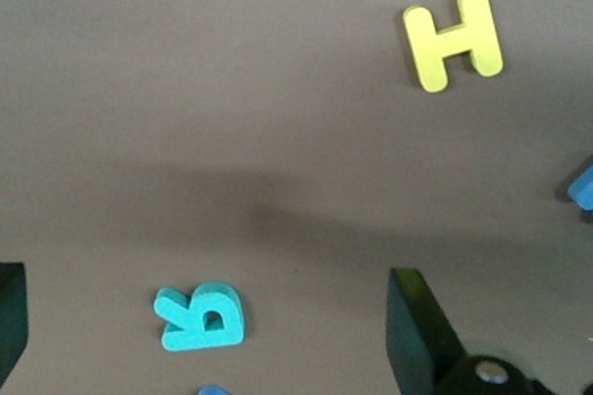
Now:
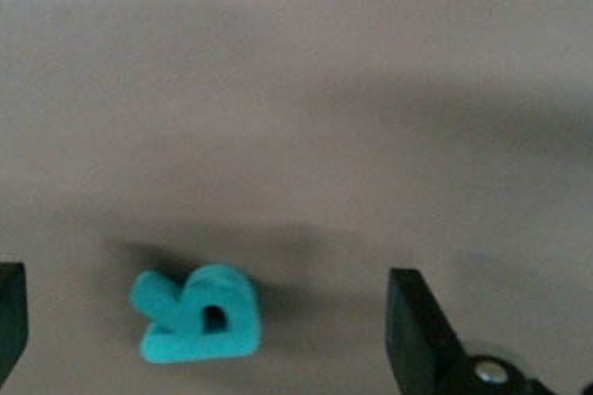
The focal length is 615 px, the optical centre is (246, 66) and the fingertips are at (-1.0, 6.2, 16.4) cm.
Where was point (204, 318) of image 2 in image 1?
[205, 320]
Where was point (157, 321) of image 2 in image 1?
[172, 322]
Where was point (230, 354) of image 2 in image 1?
[224, 344]
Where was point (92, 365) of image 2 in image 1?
[125, 353]
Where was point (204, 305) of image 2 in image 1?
[205, 311]
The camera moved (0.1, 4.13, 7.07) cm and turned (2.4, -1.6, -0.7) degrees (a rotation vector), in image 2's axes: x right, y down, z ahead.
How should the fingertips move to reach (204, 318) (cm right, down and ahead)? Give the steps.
In image 1: (205, 320)
Lens distortion: small
With the camera's turn undone = (205, 320) rotated by (-2.4, 1.6, 0.7) degrees = (218, 350)
Parallax in y = 350 - 318 = 32 px
Pixels from centre = 350 - 66 = 284 px
Depth = (focal length · move down - pixels from centre · move ahead) / parallax = (615 · 4.13 - 284 · 7.07) / 32 = (2539.95 - 2007.88) / 32 = 532.07 / 32 = 16.6 cm
Right of the camera = (x - centre x) · depth / focal length = (204 - 246) · 16.6 / 615 = -1.1 cm
Down from the camera = (y - centre y) · depth / focal length = (318 - 66) · 16.6 / 615 = 6.8 cm
Offset = (right, down, depth) - fingertips = (-1.1, 6.8, 16.6) - (-1.0, 6.2, 16.4) = (-0.1, 0.6, 0.2) cm
Between the fingers? yes
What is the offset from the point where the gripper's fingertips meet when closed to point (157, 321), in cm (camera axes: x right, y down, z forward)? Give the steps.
In image 1: (172, 322)
Lens distortion: small
With the camera's turn undone = (172, 322) rotated by (-2.4, 1.6, 0.7) degrees = (185, 351)
Parallax in y = 351 - 321 = 30 px
Pixels from centre = 351 - 66 = 285 px
Depth = (focal length · move down - pixels from centre · move ahead) / parallax = (615 · 4.13 - 285 · 7.07) / 30 = (2539.95 - 2014.95) / 30 = 525 / 30 = 17.5 cm
Right of the camera = (x - centre x) · depth / focal length = (157 - 246) · 17.5 / 615 = -2.5 cm
Down from the camera = (y - centre y) · depth / focal length = (321 - 66) · 17.5 / 615 = 7.3 cm
Offset = (right, down, depth) - fingertips = (-2.5, 7.3, 17.5) - (-1.0, 6.2, 16.4) = (-1.5, 1.1, 1.1) cm
Between the fingers? maybe
